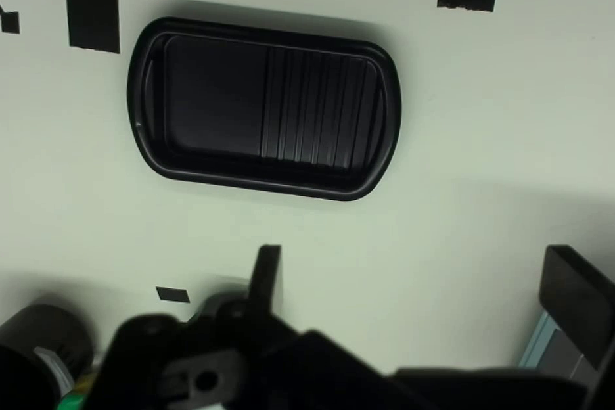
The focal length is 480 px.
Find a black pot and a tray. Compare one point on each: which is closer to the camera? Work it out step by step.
Black pot: pixel (34, 340), depth ≈ 52.4 cm
Tray: pixel (215, 94), depth ≈ 47.4 cm
Depths: 47.4 < 52.4
Closer to the camera: tray
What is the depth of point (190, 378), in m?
0.11
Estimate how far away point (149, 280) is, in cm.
56.8
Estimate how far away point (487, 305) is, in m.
0.55
